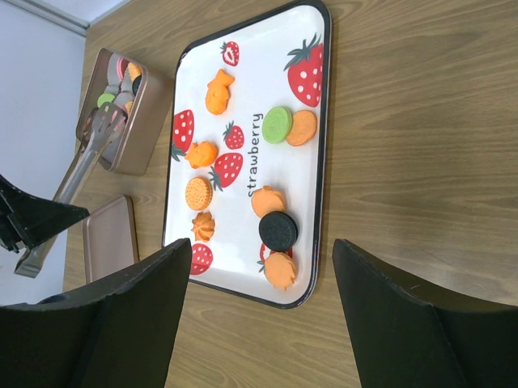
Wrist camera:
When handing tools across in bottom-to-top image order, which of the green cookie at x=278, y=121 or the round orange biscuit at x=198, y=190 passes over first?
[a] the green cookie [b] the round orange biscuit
[b]
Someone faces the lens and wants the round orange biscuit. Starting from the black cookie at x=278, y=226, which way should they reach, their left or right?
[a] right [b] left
[a]
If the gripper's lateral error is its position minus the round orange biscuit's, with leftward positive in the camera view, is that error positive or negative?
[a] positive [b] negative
[b]
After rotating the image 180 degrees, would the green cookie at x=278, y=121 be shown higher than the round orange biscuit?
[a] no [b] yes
[a]
